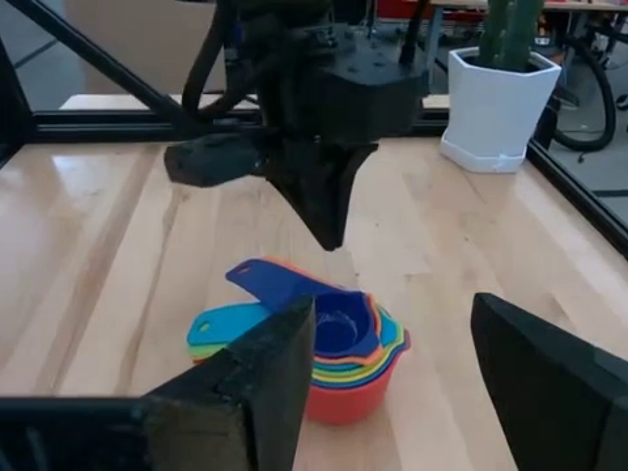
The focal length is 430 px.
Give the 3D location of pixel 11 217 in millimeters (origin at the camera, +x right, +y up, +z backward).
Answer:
(-325, 19, -482)

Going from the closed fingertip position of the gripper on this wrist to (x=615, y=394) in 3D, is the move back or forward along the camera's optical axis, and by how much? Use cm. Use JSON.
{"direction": "back", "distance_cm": 5.3}

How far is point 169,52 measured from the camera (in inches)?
47.72

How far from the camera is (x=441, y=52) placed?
126.64 inches

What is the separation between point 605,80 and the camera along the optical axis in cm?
285.1

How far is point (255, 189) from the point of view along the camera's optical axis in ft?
1.755

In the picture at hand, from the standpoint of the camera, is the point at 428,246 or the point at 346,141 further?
the point at 428,246

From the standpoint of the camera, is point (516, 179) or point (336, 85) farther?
point (516, 179)

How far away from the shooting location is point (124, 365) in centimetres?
33.4

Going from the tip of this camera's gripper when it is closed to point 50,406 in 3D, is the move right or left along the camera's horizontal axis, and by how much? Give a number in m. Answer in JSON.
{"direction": "left", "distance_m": 0.042}

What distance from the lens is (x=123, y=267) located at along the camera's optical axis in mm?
420

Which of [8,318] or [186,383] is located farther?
[8,318]

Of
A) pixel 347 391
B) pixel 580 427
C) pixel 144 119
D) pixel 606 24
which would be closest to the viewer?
pixel 580 427

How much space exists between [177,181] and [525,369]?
0.216 meters

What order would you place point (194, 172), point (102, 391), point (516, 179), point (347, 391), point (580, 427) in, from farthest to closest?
point (516, 179)
point (102, 391)
point (347, 391)
point (194, 172)
point (580, 427)

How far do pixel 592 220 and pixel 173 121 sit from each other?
0.569m

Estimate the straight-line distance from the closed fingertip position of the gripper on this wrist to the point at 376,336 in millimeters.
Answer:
168

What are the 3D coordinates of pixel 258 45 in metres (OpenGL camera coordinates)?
(-0.031, 0.109, -0.246)

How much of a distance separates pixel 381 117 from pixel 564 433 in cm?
18.5

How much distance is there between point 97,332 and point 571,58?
12.794ft

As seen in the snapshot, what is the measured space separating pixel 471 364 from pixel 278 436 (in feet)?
0.983

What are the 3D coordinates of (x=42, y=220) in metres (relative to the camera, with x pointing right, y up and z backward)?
(-0.291, 0.016, -0.479)

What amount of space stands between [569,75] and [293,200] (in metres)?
3.874

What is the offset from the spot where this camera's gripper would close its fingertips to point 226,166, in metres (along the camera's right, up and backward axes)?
(-0.065, 0.055, -0.119)

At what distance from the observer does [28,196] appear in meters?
0.514

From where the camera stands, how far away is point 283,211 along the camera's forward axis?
497 mm

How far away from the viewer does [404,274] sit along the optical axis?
41.4 centimetres
